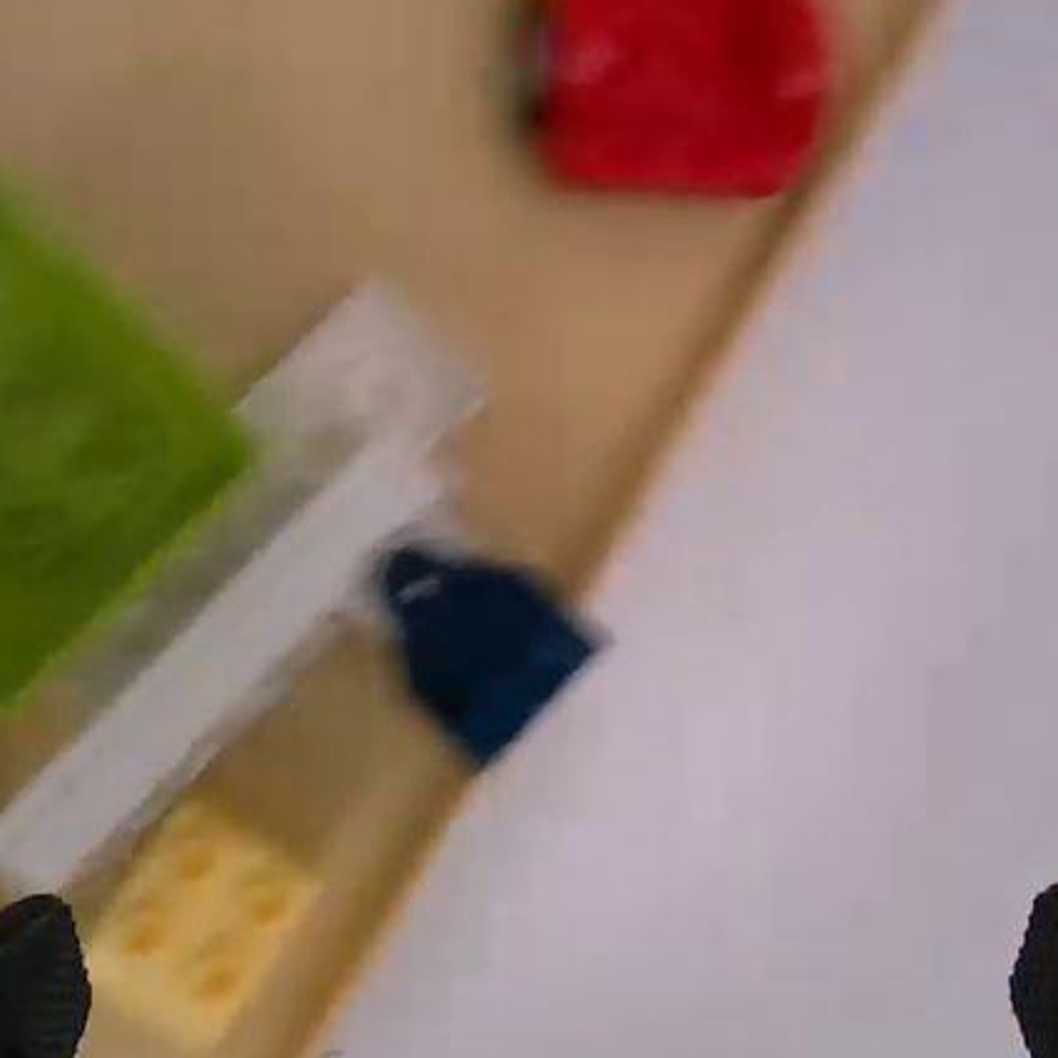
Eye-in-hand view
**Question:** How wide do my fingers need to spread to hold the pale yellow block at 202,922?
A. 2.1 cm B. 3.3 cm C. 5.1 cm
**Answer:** B

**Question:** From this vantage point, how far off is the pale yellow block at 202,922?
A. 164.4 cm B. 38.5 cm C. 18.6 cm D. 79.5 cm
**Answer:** C

